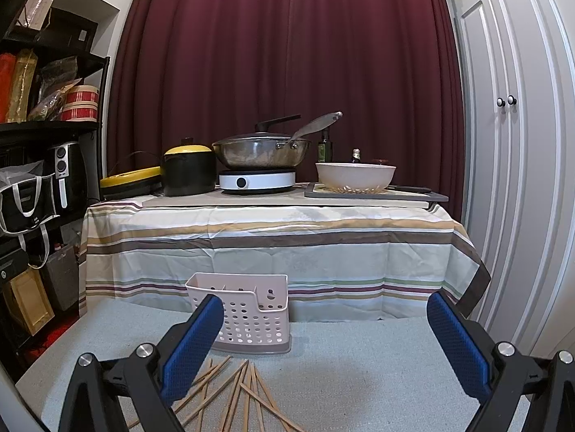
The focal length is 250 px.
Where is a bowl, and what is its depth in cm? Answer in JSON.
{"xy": [346, 177], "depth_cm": 64.2}
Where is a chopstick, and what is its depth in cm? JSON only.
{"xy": [276, 412], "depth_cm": 28.8}
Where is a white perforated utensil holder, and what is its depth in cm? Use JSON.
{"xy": [255, 301], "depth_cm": 39.5}
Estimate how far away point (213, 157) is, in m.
0.792
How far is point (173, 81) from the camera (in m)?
0.892
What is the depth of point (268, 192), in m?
0.726
